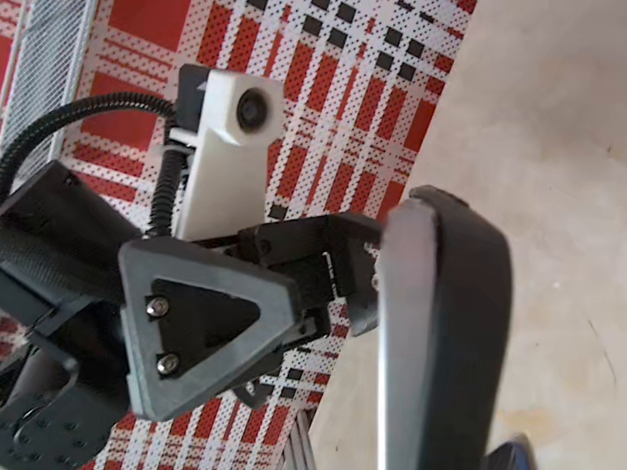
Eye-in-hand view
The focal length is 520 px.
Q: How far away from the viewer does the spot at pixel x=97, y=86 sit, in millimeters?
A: It's roughly 634 mm from the lens.
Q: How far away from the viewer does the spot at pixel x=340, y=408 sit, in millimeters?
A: It's roughly 686 mm from the lens.
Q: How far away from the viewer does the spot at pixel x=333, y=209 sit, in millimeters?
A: It's roughly 732 mm from the lens.
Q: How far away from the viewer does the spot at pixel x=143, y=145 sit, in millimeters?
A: It's roughly 663 mm from the lens.
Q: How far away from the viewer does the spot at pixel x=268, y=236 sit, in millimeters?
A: It's roughly 277 mm from the lens.
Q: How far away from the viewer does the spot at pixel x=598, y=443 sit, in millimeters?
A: It's roughly 298 mm from the lens.
